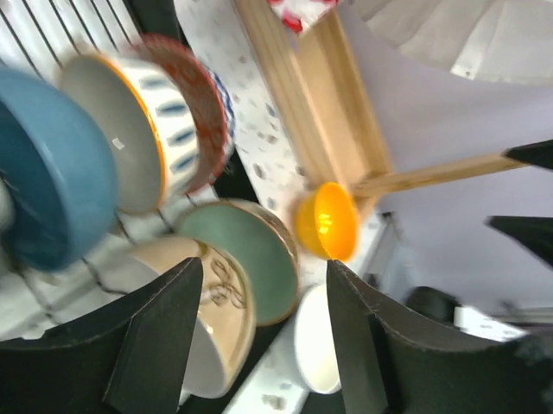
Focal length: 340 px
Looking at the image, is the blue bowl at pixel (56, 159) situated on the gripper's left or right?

Left

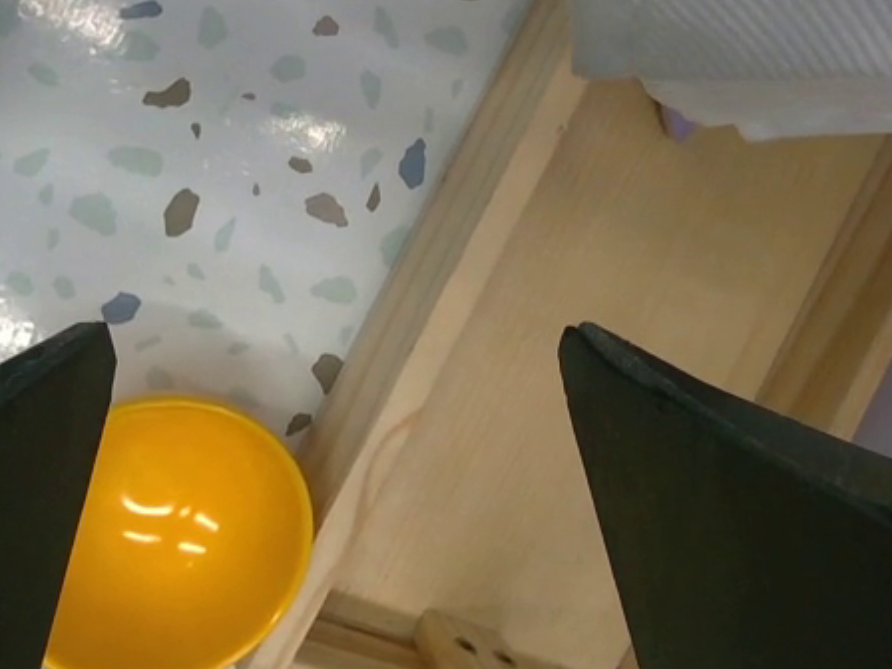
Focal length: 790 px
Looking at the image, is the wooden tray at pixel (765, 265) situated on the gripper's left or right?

Right

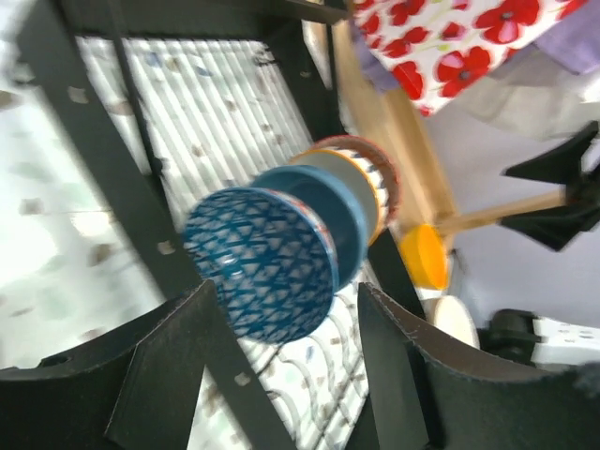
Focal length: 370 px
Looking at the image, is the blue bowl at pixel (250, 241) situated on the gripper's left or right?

Left

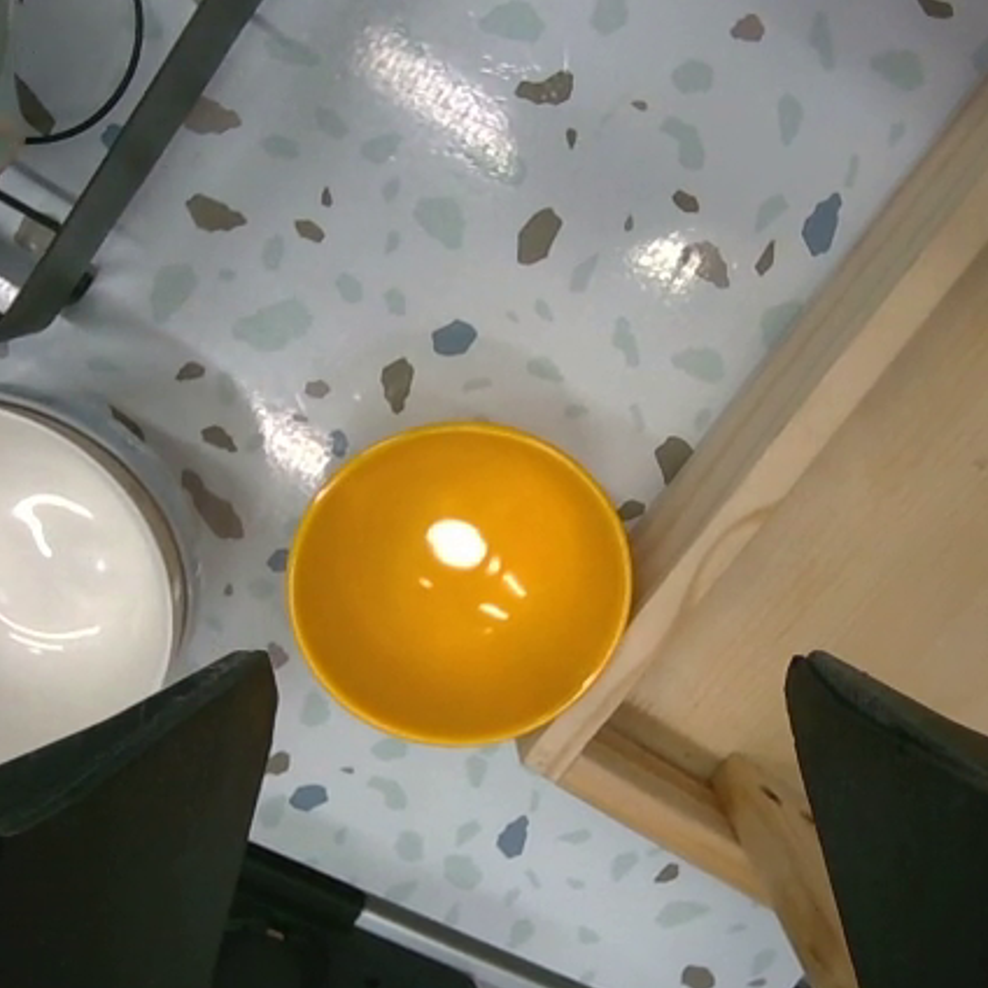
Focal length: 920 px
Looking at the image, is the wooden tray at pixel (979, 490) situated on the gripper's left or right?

Right

